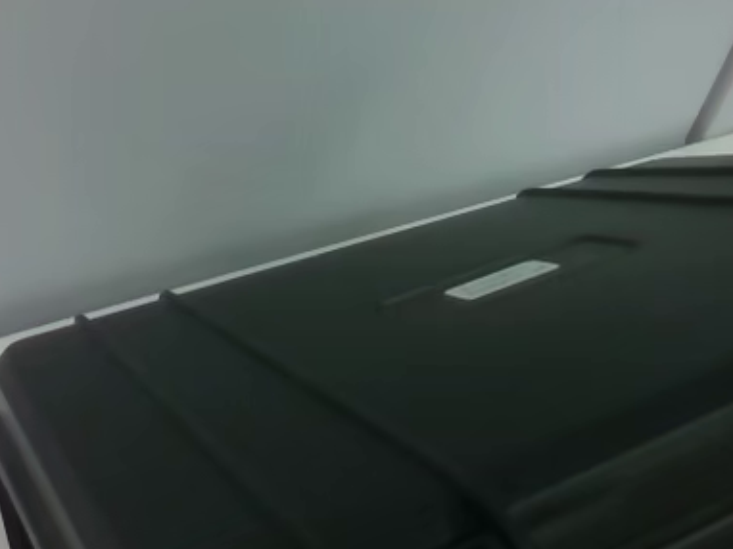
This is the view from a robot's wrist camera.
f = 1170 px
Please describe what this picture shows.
The picture shows a large black ridged case or lid with a small pale label on its surface, set in front of a plain grey background.
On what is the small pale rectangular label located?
On the black ridged surface
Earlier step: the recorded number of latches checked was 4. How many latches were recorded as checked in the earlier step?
4 latches
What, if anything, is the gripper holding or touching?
No gripper is visible in the photo, and nothing is seen being held.
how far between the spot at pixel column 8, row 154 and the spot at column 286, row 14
4.5 inches.
